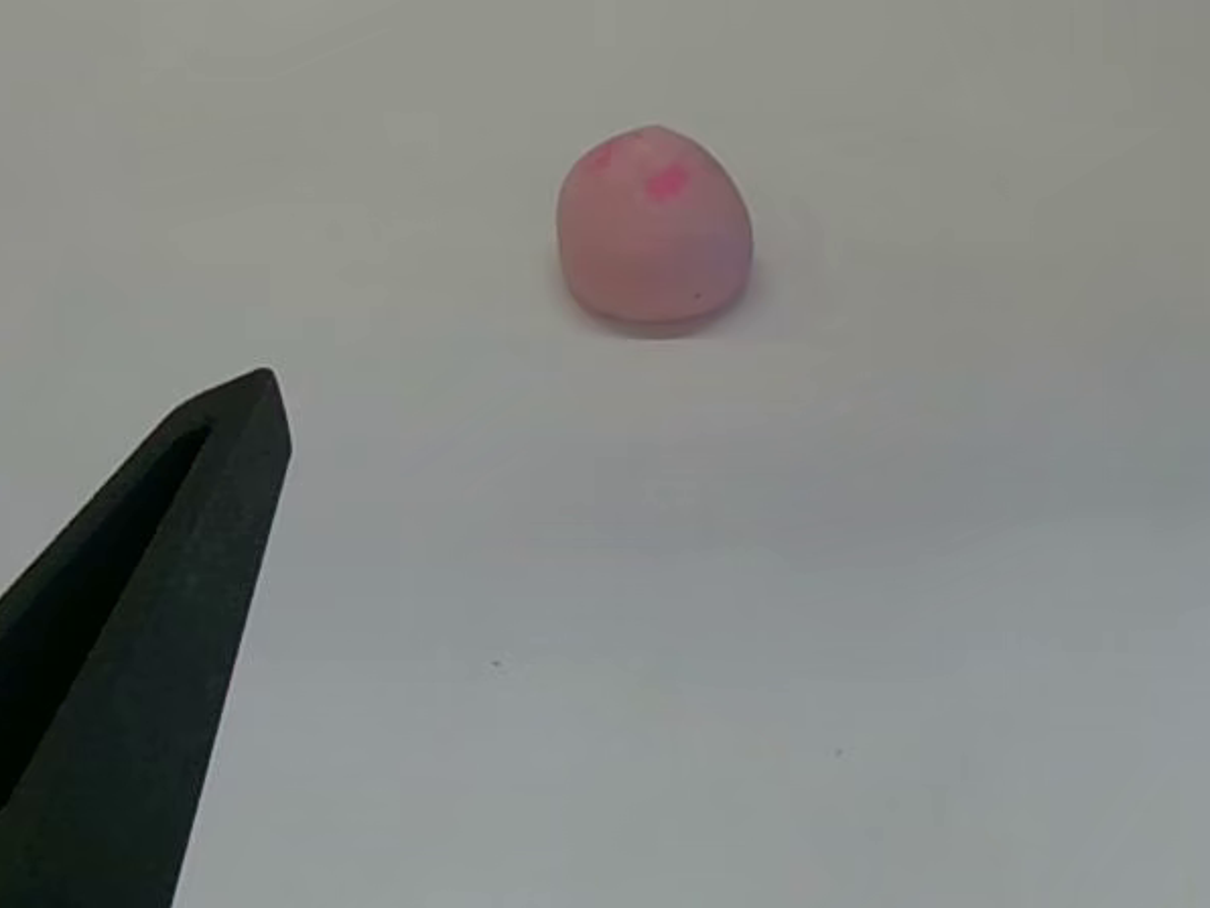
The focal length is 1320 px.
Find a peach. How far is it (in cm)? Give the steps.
Location: (652, 230)
Edges: (654, 126), (654, 336)
Span in the image = 336 - 126 = 210 px
Physical span ~ 6.3 cm
Distance from the camera = focal length * physical span / span in the image = 1320 * 6.3 / 210 = 39.6 cm
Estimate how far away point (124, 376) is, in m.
0.388
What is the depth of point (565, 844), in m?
0.279
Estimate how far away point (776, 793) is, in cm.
28.8
